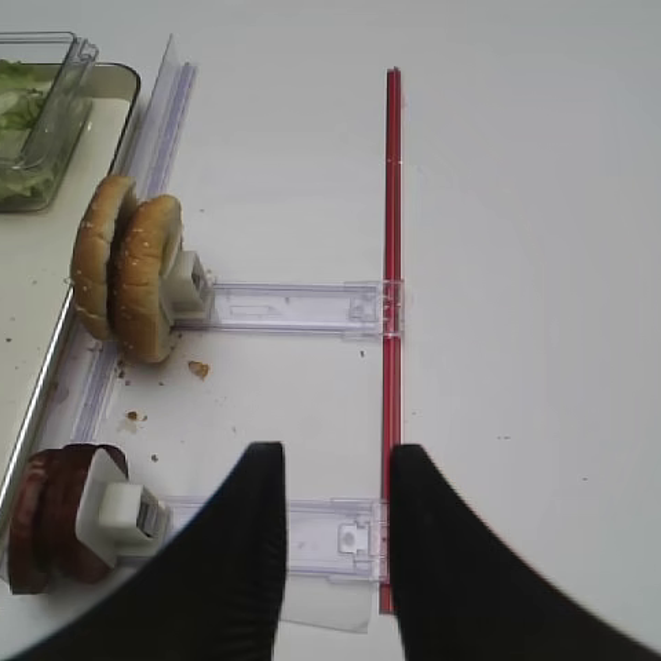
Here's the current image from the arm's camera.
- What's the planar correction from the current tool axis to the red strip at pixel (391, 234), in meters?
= right 0.037, then down 0.041
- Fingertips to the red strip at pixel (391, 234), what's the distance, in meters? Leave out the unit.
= 0.330
